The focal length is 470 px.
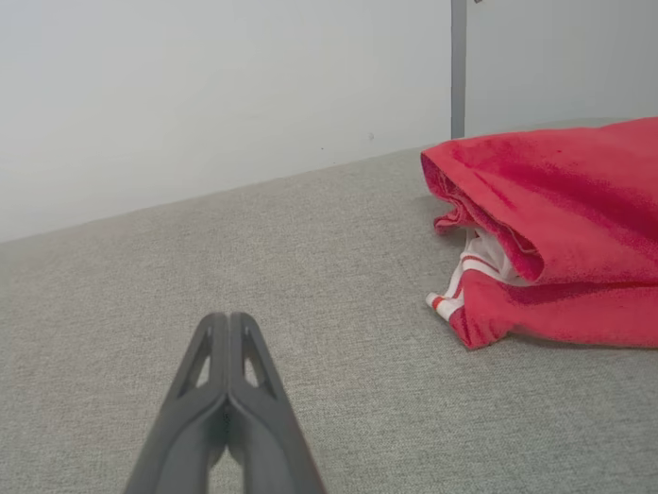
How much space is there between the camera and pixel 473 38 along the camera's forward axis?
26.32 inches

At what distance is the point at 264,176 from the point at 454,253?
404mm

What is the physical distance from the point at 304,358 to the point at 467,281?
0.09 meters

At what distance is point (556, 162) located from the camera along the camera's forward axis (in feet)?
0.91

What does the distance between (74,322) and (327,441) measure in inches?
7.49

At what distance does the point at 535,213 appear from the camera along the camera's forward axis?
0.26 metres

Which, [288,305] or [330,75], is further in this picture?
[330,75]

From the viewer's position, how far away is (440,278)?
0.923 ft

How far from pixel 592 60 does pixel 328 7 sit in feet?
1.22

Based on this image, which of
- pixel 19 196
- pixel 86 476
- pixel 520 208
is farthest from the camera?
pixel 19 196

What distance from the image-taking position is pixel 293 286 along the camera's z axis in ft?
0.94

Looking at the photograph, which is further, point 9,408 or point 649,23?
point 649,23

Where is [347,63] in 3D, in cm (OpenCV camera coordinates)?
(1.9, -22.5, 60.9)

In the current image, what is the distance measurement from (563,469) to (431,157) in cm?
18.4

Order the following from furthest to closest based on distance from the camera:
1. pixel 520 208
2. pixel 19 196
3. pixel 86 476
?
pixel 19 196 > pixel 520 208 > pixel 86 476

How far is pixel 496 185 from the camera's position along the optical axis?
28.2cm

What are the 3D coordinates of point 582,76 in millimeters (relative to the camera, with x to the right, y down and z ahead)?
(332, -226, 723)

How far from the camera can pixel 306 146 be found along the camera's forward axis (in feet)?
2.13

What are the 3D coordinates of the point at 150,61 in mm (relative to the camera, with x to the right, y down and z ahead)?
(-220, -232, 563)

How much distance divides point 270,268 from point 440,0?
0.45m

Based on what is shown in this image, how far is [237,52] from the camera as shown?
578 millimetres

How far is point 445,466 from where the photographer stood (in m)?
0.19

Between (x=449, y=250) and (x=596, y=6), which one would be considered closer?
(x=449, y=250)
